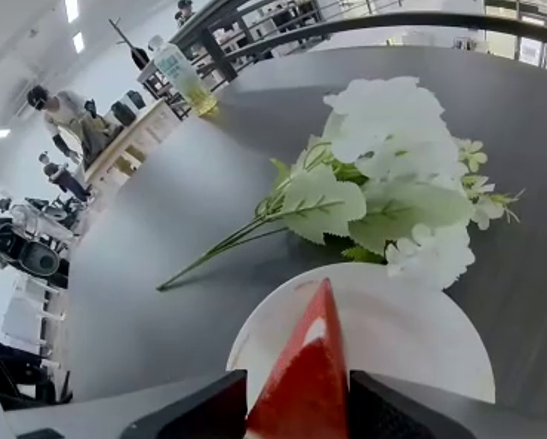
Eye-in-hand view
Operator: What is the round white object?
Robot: Plate
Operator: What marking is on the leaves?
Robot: Green veins
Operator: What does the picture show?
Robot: A gripper holds a red wedge-shaped object over a white plate on a grey table, beside white flowers and a bottle, with people in the room behind.
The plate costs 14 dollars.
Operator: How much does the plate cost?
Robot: 14 dollars
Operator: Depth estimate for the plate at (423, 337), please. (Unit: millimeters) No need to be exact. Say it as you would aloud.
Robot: eighty-two millimetres
